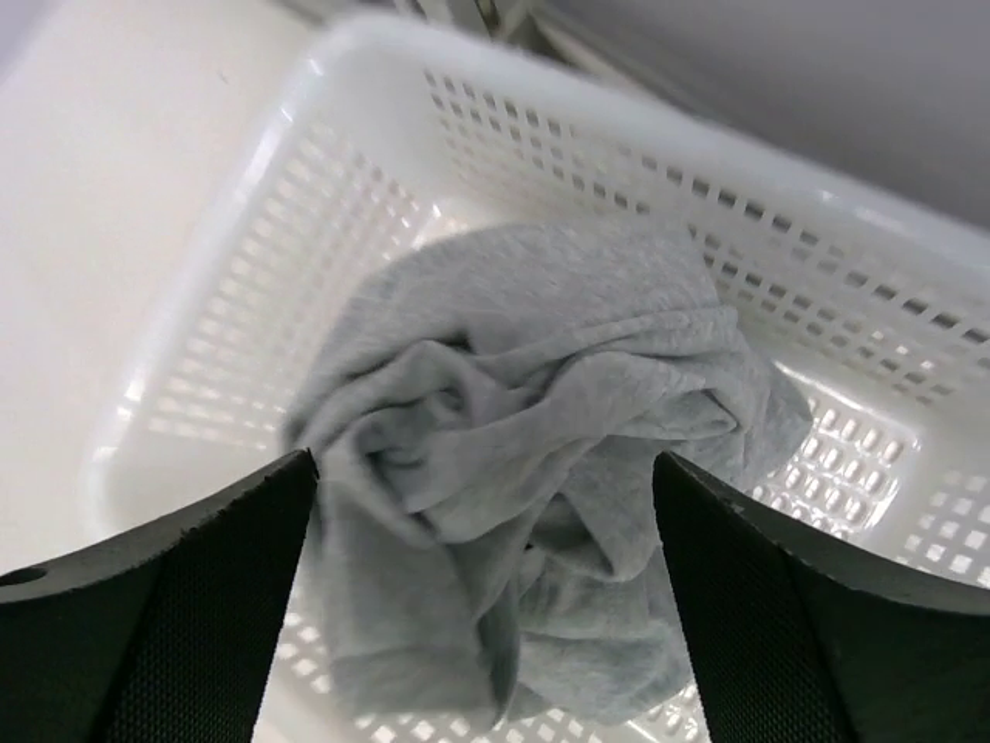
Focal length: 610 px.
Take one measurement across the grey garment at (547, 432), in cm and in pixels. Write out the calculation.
Actual size: about 19.0 cm
Opposite edges: (530, 224), (571, 713)
Size in the image = sqrt((571 - 530)^2 + (713 - 224)^2) = 491 px
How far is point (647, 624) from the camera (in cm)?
21.5
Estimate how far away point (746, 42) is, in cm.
27.3
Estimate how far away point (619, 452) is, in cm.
19.3
